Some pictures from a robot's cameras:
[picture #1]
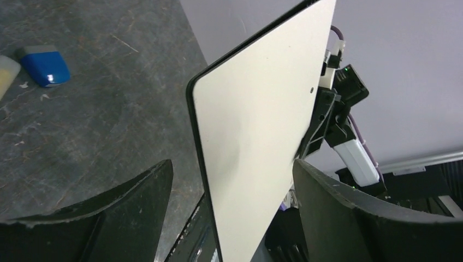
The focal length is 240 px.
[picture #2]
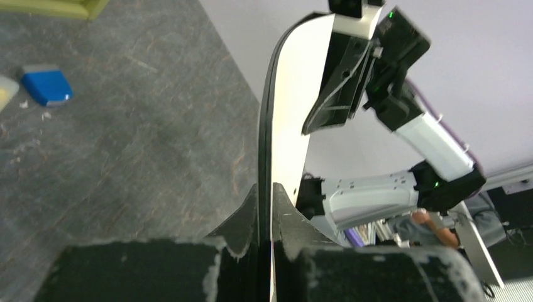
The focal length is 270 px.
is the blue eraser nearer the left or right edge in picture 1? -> left
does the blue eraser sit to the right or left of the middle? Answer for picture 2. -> left
